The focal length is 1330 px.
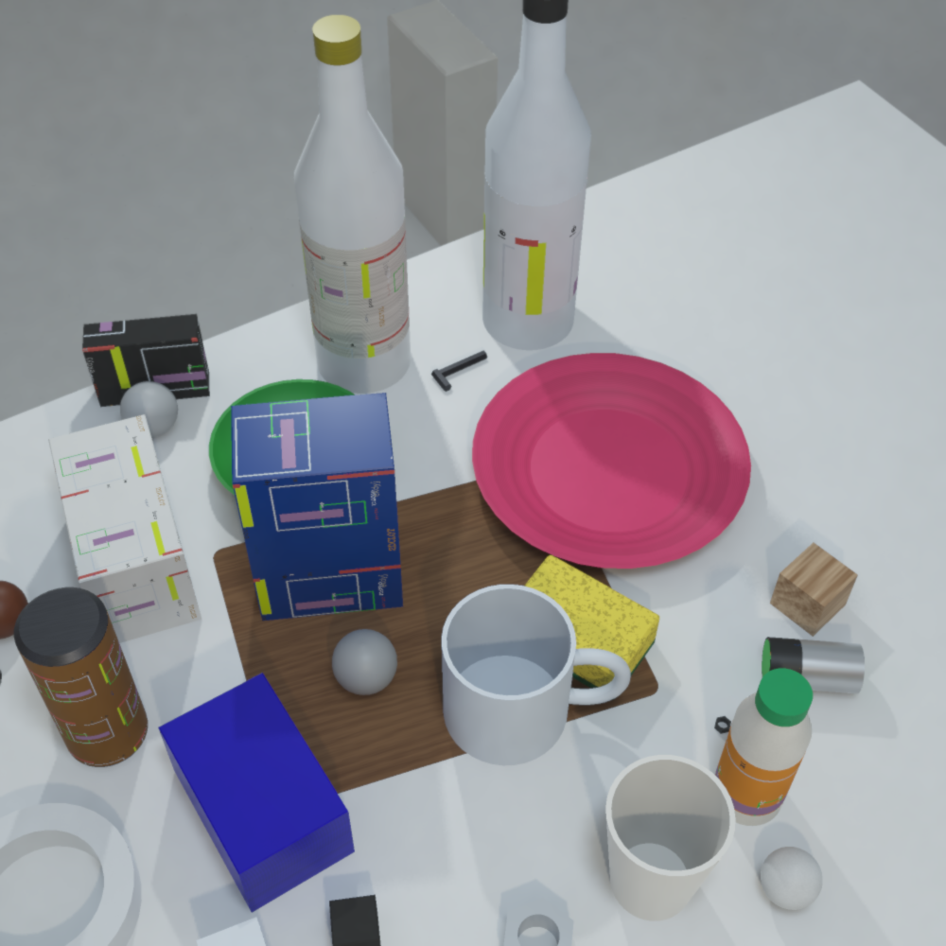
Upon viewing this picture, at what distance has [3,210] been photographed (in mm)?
2467

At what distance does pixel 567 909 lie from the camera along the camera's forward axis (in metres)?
0.80

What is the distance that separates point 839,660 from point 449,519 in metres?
0.29

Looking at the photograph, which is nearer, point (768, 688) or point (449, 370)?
point (768, 688)

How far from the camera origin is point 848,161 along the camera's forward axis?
123.6cm

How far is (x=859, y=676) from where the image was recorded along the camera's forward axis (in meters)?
0.86

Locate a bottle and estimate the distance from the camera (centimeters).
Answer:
(534, 191), 95.5 centimeters

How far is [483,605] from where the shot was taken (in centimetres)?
84.5

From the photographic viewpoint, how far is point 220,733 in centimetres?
80.0

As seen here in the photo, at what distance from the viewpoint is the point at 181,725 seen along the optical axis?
2.635 ft

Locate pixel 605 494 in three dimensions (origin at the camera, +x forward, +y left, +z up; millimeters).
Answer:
(985, -98, -16)

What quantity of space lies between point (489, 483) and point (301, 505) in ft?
0.62

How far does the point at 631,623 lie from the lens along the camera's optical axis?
881 millimetres

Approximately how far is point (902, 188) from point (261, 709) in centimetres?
77.0

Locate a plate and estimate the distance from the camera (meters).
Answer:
(611, 460), 1.006 meters

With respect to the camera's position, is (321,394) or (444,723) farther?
(321,394)

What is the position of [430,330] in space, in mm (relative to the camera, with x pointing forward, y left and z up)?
(1096, 35, 117)

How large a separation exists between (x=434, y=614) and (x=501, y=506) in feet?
0.31

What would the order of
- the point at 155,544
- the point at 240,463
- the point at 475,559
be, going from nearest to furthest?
the point at 240,463 → the point at 155,544 → the point at 475,559
